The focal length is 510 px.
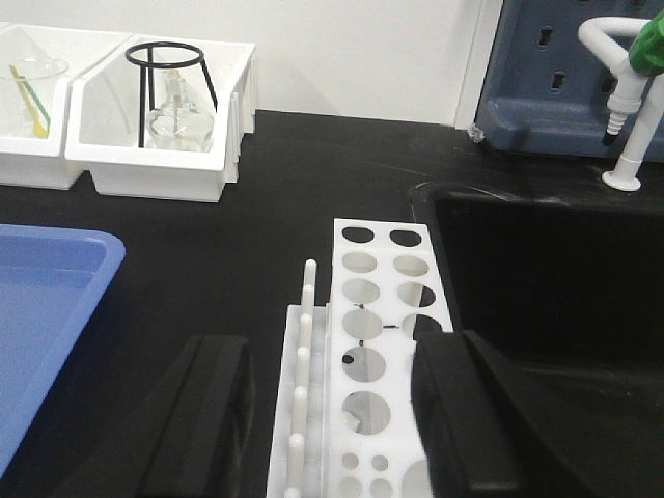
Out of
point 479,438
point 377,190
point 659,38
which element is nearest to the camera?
point 479,438

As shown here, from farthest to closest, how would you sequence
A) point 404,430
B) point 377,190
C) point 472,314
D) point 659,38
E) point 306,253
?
point 472,314
point 377,190
point 306,253
point 659,38
point 404,430

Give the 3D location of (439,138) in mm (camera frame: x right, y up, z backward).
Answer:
(154, 136, -726)

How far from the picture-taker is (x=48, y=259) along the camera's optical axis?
1.453 ft

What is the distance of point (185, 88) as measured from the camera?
1.920ft

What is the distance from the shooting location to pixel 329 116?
767 millimetres

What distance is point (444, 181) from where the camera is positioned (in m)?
0.627

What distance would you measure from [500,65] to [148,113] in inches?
17.90

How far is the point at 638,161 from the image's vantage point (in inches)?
24.30

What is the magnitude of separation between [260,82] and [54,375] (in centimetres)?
53.2

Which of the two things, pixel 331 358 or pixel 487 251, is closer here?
pixel 331 358

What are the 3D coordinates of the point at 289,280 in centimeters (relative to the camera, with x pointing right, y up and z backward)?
(-3.6, -4.2, -45.9)

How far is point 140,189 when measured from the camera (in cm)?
54.4

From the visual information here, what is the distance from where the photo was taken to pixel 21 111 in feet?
1.904

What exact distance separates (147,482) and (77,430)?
1.006ft

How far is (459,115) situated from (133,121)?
1.470 ft

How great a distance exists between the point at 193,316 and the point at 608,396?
60.1 cm

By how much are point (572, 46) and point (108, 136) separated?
58.4 centimetres

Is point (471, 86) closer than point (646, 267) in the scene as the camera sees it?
No

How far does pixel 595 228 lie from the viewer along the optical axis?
24.09 inches

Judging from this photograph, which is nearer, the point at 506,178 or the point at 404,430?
the point at 404,430

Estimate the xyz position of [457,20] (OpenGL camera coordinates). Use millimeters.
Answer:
(169, 287, -689)

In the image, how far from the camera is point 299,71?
0.737 meters
